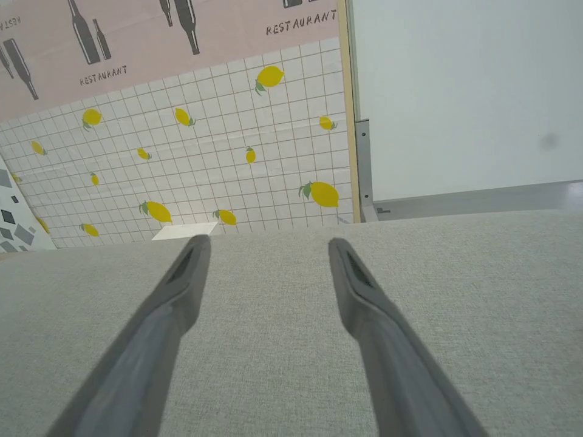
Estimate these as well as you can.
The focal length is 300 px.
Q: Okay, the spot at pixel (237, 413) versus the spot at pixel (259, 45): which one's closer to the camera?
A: spot at pixel (237, 413)
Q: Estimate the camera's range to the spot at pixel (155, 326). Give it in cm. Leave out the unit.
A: 7.0
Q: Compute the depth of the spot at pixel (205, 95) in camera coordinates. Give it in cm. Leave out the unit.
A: 82.5
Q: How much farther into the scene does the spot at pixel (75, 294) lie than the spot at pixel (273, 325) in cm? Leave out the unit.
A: 9.4
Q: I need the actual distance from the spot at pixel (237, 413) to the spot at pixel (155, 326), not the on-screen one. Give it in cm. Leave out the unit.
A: 17.1
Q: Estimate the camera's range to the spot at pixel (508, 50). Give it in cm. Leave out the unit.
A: 85.6
